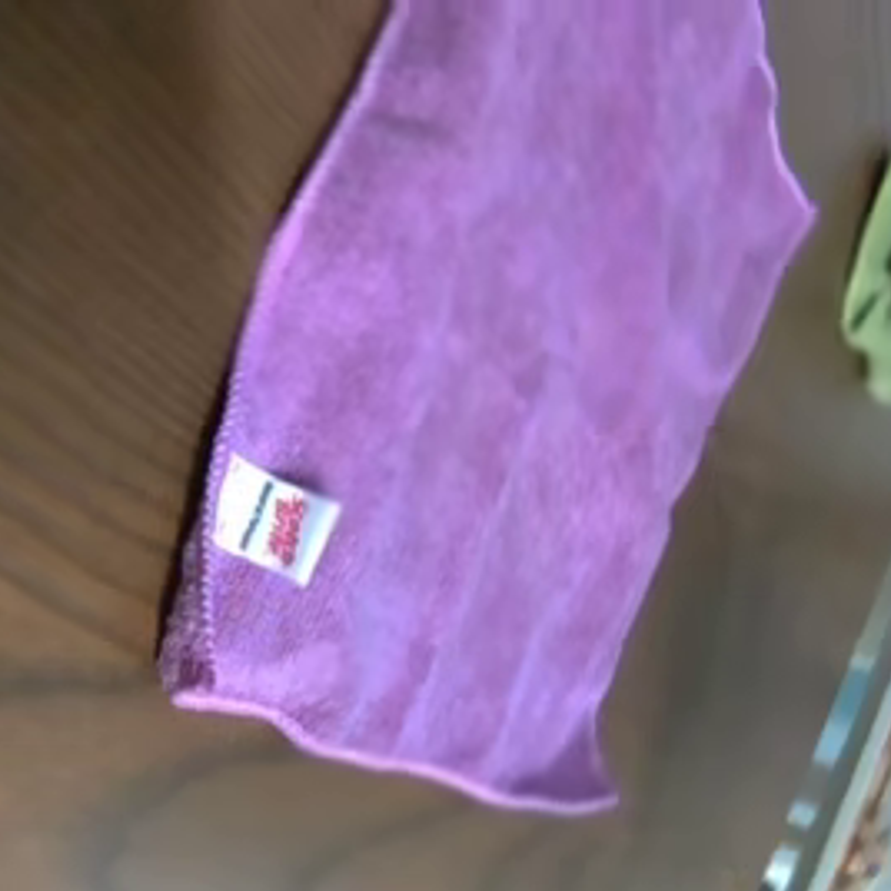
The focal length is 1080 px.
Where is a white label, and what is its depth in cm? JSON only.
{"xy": [277, 520], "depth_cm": 25.8}
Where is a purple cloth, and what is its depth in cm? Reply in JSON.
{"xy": [543, 231], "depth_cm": 32.2}
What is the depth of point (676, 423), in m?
0.446
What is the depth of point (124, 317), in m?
0.216
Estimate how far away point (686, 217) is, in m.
0.391
